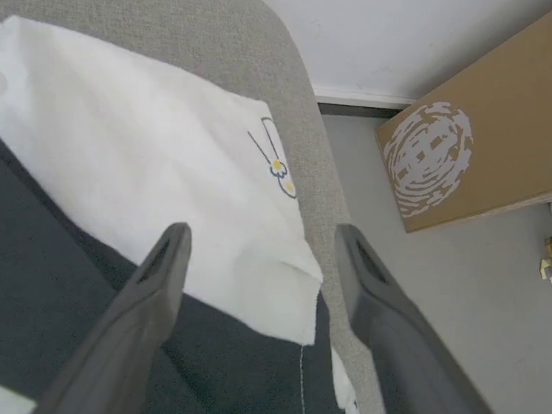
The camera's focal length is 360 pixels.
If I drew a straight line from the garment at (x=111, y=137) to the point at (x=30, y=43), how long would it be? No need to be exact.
5 cm
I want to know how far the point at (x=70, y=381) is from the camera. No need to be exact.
6 cm
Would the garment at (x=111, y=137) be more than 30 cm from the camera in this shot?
no
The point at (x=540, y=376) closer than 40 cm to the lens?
no
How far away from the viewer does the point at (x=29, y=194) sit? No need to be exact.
12 cm
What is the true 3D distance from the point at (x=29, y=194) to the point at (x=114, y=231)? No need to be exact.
3 cm
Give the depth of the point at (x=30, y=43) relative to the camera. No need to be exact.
13 cm
